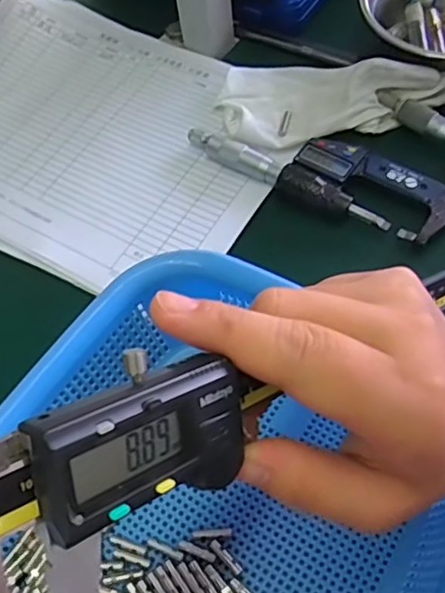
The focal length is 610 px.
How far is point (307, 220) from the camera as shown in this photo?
40.1 centimetres

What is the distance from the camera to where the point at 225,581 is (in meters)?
0.297

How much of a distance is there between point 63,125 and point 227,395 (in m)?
0.353

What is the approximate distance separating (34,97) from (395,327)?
0.395 meters

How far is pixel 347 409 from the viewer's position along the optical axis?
0.168 m

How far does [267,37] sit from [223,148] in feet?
0.416

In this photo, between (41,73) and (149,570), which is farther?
(41,73)

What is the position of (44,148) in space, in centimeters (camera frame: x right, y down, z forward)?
(-13.1, -10.9, 45.1)

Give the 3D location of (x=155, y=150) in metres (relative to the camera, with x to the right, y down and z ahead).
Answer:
(-0.048, -0.106, 0.441)

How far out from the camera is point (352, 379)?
164mm

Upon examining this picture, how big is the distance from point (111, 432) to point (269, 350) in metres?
0.049

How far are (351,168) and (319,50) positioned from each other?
126 mm

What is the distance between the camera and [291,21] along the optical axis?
468 mm

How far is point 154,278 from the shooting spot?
309 mm

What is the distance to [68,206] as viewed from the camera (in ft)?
1.397

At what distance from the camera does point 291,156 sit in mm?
407

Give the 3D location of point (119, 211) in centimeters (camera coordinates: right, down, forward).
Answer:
(-7.0, -5.9, 42.0)

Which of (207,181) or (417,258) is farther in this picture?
(207,181)

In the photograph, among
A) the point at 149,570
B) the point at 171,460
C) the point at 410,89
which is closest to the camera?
the point at 171,460

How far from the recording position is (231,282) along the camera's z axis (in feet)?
1.009

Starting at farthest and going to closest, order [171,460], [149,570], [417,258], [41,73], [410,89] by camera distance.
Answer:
[41,73] > [410,89] > [417,258] > [149,570] > [171,460]

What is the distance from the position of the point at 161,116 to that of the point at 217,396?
1.097ft

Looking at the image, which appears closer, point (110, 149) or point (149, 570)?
point (149, 570)
